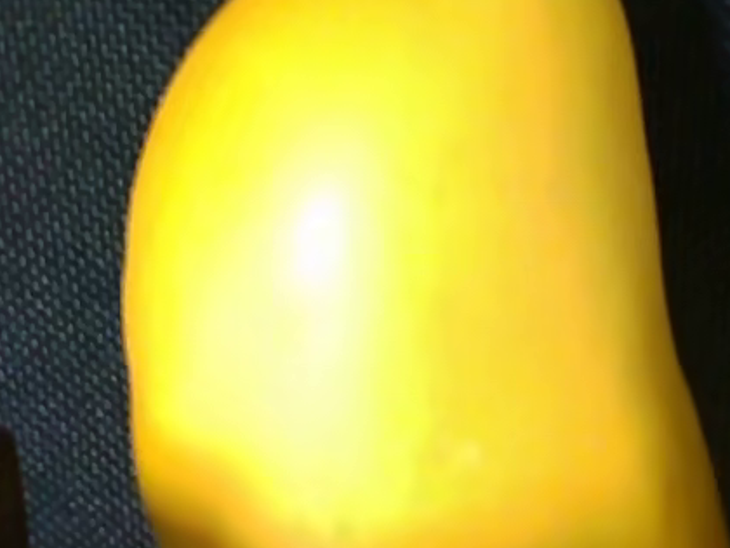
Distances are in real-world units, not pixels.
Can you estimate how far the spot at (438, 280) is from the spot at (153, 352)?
roughly 30 mm
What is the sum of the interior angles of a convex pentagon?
The interior angles of a convex pentagon add up to 540 degrees.
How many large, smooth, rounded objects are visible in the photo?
There is one large, smooth, rounded object visible.
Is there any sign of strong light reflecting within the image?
Yes, a bright white highlight appears on the glossy surface of the object in the middle of the photo.
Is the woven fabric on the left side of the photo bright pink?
No, the woven fabric on the left side is dark, with a bluish-grey tone.
